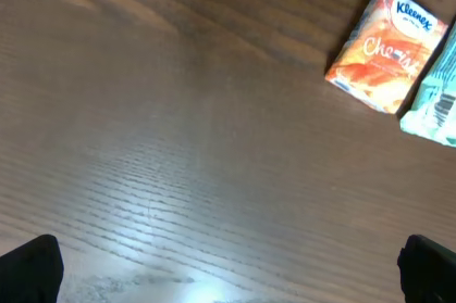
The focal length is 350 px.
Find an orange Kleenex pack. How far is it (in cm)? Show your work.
Location: (397, 33)
Edge pixels: (358, 98), (416, 3)
Apparent span = sqrt((416 - 358)^2 + (98 - 3)^2) = 111 px
Actual span ≈ 7.5 cm
Distance = focal length * actual span / apparent span = 350 * 7.5 / 111 = 23.6 cm
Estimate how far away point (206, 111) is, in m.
0.267
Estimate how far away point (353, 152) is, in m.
0.279
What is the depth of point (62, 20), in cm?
25.2
